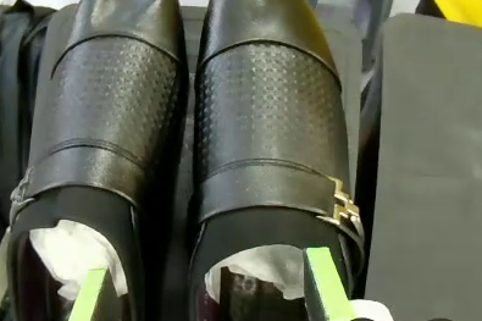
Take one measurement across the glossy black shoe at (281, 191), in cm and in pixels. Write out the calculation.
True span ≈ 6.4 cm
Edges: (194, 190), (334, 193)
Span in pixels = √((334 − 194)² + (193 − 190)²) = 140 px
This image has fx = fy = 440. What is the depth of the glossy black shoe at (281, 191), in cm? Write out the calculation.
Distance = focal length × true span ÷ span in pixels = 440 × 6.4 ÷ 140 = 20.1 cm
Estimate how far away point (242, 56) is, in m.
0.22
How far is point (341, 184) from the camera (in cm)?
19.8
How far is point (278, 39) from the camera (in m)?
0.22
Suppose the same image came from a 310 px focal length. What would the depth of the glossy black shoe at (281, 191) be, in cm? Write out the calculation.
Distance = focal length × true span ÷ span in pixels = 310 × 6.4 ÷ 140 = 14.2 cm
